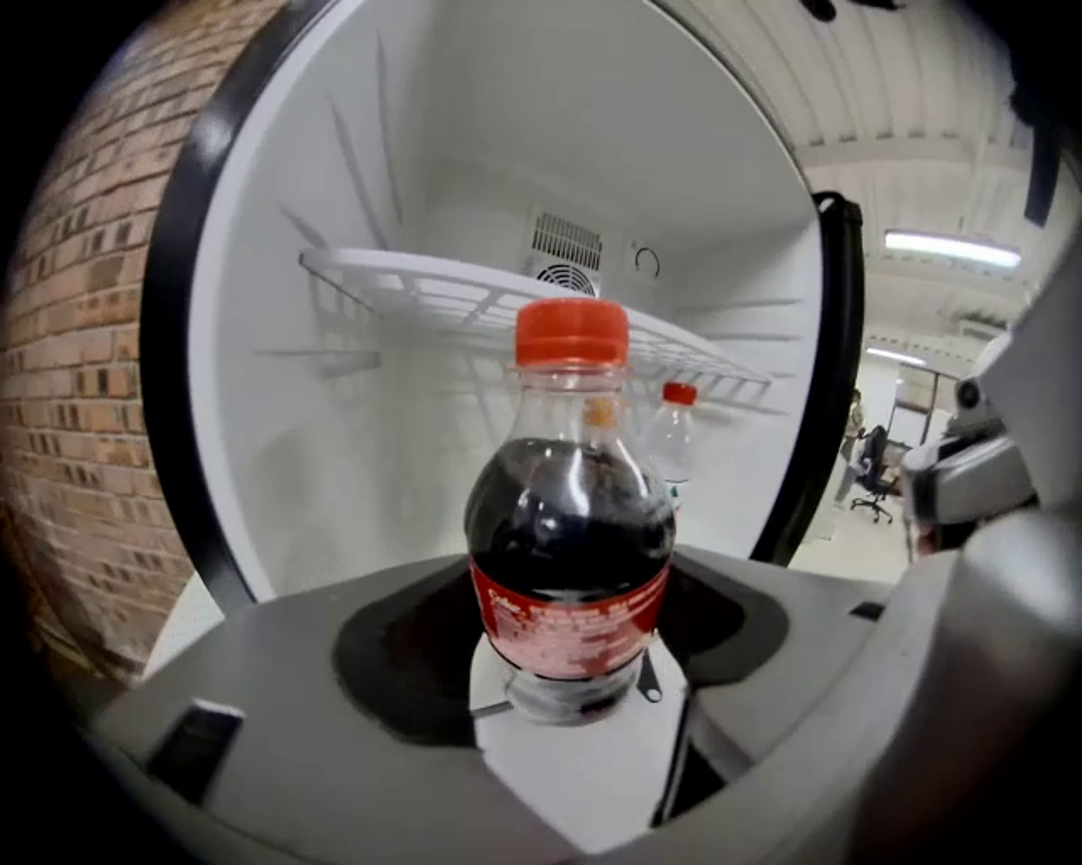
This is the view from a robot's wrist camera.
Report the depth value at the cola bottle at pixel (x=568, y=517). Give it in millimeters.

62

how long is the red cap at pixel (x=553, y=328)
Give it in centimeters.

3.4

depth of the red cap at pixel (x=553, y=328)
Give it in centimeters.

6.7

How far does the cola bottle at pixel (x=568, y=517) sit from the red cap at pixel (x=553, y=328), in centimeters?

5.1

